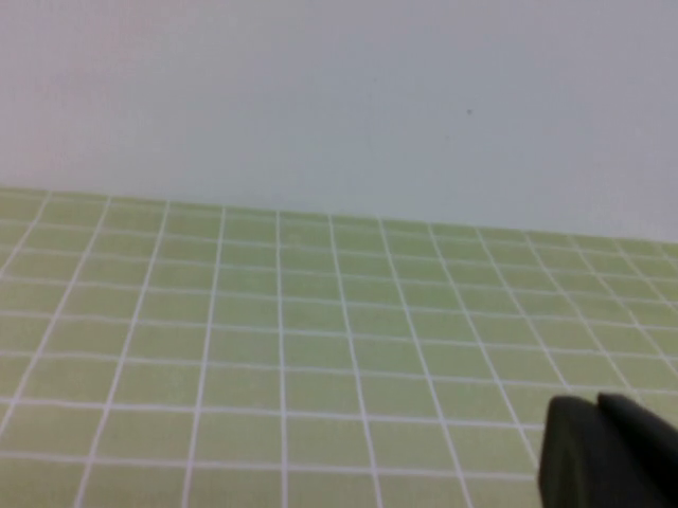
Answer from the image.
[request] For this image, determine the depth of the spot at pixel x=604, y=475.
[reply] roughly 8.5cm
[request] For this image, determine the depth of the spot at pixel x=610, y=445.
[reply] roughly 9.4cm
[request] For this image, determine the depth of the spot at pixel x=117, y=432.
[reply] roughly 31.0cm
